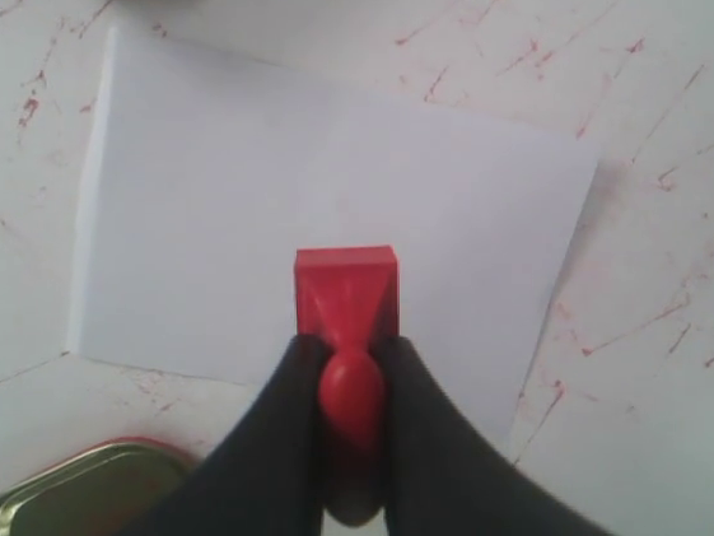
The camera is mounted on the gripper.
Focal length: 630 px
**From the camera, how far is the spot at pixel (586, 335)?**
21cm.

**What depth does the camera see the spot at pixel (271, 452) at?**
8cm.

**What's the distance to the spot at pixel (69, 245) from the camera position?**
20cm.

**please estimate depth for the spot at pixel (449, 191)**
20cm.

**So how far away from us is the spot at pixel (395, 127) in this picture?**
19cm.

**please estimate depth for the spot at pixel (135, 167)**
19cm.

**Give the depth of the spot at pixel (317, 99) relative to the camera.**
19cm.

